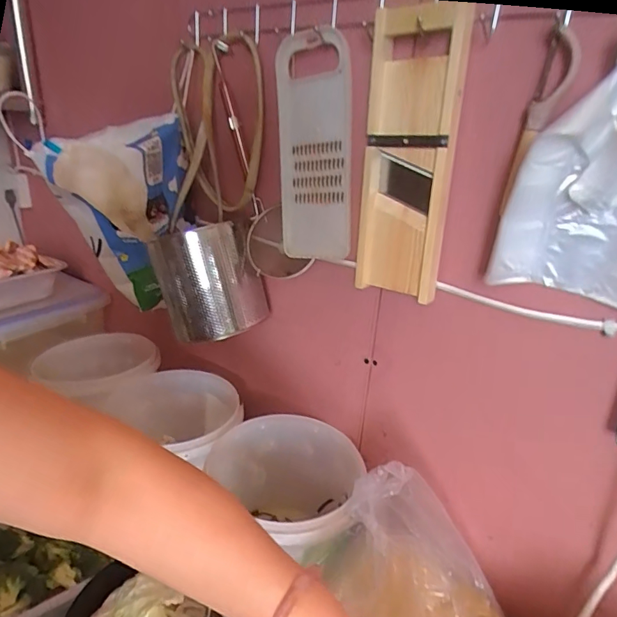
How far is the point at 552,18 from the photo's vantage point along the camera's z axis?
35.6cm

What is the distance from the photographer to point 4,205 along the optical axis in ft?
4.26

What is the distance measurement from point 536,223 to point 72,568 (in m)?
0.69

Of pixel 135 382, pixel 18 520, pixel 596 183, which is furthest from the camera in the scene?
pixel 135 382

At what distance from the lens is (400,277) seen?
0.53m

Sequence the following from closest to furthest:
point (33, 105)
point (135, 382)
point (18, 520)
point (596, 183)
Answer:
point (18, 520), point (596, 183), point (135, 382), point (33, 105)

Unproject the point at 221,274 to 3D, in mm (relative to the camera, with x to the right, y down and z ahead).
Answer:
(-127, -49, 650)

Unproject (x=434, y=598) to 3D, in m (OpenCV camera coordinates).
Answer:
(0.146, 0.335, 0.517)

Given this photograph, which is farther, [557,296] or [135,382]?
[135,382]

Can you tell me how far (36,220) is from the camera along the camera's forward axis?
1.30m

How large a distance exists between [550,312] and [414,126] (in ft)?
1.06

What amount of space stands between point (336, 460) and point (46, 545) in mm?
430

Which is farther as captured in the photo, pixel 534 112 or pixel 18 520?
pixel 534 112

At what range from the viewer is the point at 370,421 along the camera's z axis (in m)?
0.65

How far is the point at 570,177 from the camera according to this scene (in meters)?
0.40

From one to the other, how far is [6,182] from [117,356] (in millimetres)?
746

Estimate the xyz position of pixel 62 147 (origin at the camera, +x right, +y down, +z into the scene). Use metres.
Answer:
(-0.371, -0.243, 0.675)

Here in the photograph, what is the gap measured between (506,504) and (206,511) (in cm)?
38.2

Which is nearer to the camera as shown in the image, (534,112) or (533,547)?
(534,112)

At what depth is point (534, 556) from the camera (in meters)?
0.53

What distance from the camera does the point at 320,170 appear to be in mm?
574

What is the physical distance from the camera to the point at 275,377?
2.480 feet

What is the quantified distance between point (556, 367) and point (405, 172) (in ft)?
0.86
